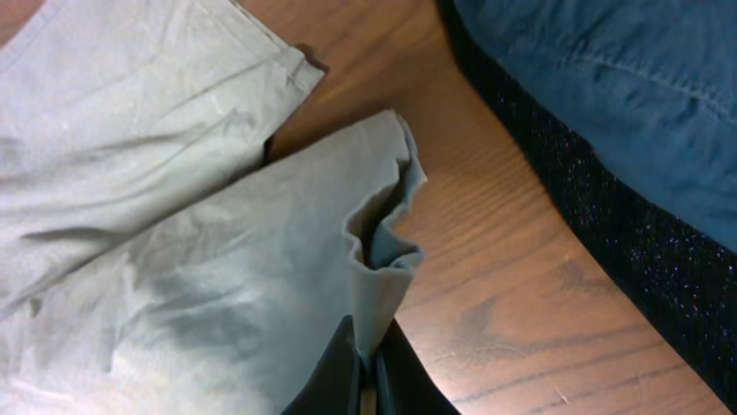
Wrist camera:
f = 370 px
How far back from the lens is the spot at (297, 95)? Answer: 283 mm
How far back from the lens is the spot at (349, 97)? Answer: 276 mm
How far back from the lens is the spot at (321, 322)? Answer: 270 mm
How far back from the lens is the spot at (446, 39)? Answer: 269 mm
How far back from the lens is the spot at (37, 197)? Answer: 319 mm
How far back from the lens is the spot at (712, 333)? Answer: 210 mm
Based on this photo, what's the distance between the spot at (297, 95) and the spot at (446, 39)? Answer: 116 mm
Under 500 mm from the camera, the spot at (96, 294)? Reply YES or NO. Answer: YES
